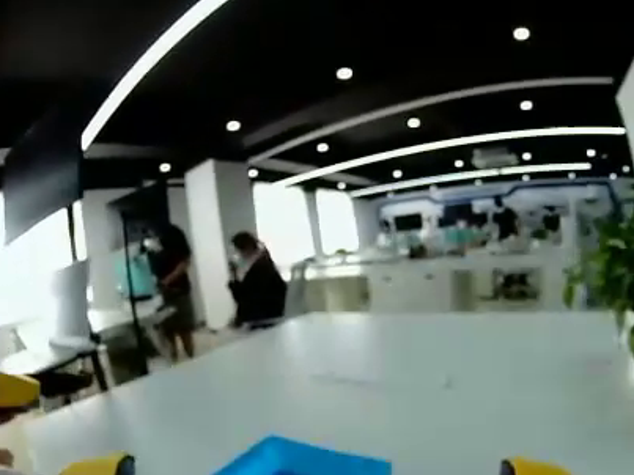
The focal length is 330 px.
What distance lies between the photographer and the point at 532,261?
2.302m

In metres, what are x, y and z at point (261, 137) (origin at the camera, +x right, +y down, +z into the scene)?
(-0.678, -1.276, 4.055)

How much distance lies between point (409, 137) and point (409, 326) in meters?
4.170

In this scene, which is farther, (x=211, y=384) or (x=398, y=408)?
(x=211, y=384)

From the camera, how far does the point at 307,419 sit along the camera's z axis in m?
0.466

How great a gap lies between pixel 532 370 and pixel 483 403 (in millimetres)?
156

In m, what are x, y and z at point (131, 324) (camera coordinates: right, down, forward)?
(-1.182, 0.509, 1.833)

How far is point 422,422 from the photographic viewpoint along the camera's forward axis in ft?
1.335

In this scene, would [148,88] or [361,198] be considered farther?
[361,198]

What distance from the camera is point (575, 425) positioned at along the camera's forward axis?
293 millimetres

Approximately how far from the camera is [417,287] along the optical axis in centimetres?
263.4

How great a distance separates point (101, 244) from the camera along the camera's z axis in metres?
3.508

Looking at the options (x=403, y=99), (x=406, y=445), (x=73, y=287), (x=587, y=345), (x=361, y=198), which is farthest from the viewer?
(x=361, y=198)

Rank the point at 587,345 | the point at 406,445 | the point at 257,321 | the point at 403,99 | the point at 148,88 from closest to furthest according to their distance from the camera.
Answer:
the point at 406,445 → the point at 587,345 → the point at 257,321 → the point at 148,88 → the point at 403,99

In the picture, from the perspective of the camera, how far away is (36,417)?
1.564 feet

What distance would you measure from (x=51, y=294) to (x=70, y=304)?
162mm

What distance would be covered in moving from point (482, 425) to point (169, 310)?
2245 millimetres

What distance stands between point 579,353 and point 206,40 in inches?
109.46

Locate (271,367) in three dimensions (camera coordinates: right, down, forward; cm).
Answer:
(-10.6, 29.5, 71.9)

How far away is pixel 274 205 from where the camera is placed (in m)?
4.794

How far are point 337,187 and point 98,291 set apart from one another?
363.3 centimetres

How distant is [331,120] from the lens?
151.13 inches

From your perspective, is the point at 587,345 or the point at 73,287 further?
the point at 73,287
